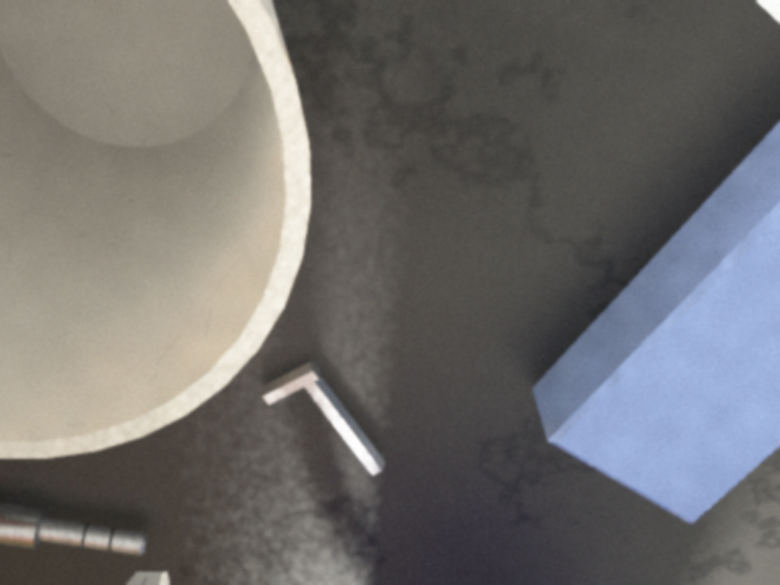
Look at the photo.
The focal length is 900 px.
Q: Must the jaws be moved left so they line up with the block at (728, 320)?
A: Nope.
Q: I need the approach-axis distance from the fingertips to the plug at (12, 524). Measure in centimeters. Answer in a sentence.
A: Along the gripper's pointing direction, the plug at (12, 524) lies ahead of the fingertips by 9 centimeters.
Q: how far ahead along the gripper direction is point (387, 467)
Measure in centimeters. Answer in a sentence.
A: Moving straight along its axis, the tool tip reaches the level of point (387, 467) after 10 centimeters.
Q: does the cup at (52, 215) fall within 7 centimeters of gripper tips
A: Nope.
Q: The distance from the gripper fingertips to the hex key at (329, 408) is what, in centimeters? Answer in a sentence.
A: Measured from the fingertips, the hex key at (329, 408) is 11 centimeters away.
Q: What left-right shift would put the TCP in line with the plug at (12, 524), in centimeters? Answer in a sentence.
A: Centering the tool tip on the plug at (12, 524) calls for a sideways translation of 11 centimeters to the left.
